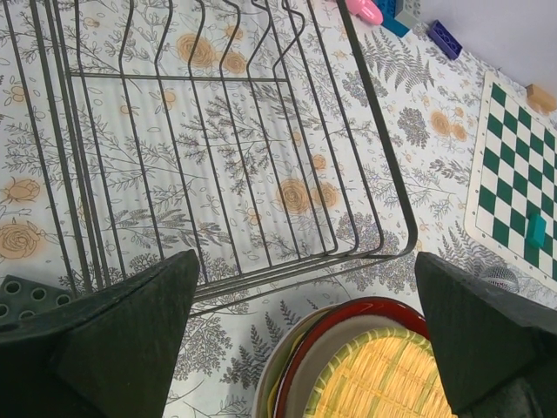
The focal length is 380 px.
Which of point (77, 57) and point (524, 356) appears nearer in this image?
point (524, 356)

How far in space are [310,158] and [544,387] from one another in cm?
36.9

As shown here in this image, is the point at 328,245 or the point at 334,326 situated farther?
the point at 328,245

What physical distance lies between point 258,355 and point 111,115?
252 millimetres

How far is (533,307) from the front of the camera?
0.08 meters

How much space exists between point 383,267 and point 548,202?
401 mm

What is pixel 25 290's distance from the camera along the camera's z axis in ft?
0.91

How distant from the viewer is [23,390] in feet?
0.21

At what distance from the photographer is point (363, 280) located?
40.9 cm

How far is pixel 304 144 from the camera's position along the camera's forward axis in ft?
1.39

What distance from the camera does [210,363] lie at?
12.65 inches

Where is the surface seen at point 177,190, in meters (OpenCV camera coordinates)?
(-0.092, -0.017, 0.350)

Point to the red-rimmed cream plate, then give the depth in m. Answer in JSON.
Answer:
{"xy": [347, 318], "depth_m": 0.313}

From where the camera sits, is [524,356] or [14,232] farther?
[14,232]

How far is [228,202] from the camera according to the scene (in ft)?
1.20

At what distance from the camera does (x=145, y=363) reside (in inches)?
4.16

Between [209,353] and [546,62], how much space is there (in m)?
0.72

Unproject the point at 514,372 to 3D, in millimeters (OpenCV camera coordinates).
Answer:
(49, 34, 73)
